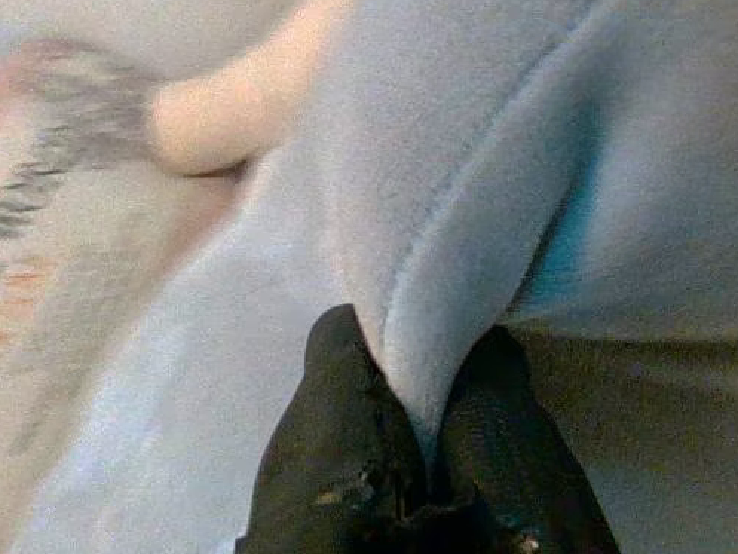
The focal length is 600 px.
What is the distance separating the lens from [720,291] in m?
0.070

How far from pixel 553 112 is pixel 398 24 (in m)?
0.020

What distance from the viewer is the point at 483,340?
70 millimetres

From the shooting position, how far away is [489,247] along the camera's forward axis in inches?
2.50

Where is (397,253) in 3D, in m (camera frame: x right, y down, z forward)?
(0.003, -0.003, 0.066)

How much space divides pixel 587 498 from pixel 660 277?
0.025m

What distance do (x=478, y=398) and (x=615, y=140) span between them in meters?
0.030

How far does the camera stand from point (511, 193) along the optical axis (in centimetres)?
6.2

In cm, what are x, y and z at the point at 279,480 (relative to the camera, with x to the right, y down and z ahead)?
(-0.9, 2.1, 6.2)

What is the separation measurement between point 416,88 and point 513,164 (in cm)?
1.3

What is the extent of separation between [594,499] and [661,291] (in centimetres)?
2.4

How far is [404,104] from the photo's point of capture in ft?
0.212

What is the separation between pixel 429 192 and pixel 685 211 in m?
0.026

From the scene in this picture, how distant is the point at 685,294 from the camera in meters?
0.070

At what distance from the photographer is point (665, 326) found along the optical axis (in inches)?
2.95

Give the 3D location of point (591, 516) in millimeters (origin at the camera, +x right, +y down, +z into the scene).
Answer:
(22, 24, 61)

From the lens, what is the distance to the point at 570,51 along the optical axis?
0.191 ft

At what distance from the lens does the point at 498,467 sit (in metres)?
0.061
